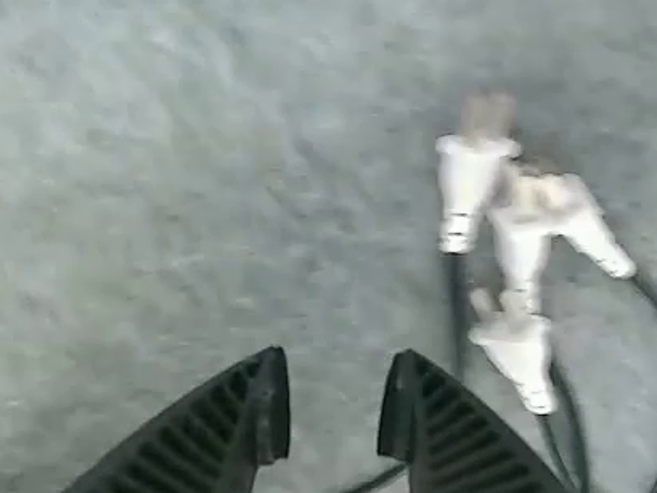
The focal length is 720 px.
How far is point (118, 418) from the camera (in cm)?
24.8
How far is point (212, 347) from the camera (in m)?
0.245
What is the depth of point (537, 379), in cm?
25.0
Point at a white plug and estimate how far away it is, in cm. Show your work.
Position in the image: (513, 336)
Endpoints: (496, 366), (548, 323)
Size in the image = √((548 - 496)² + (366 - 323)²) = 67 px
Real size ≈ 2.4 cm
Depth = focal length · real size / size in the image = 720 · 2.4 / 67 = 25.8 cm
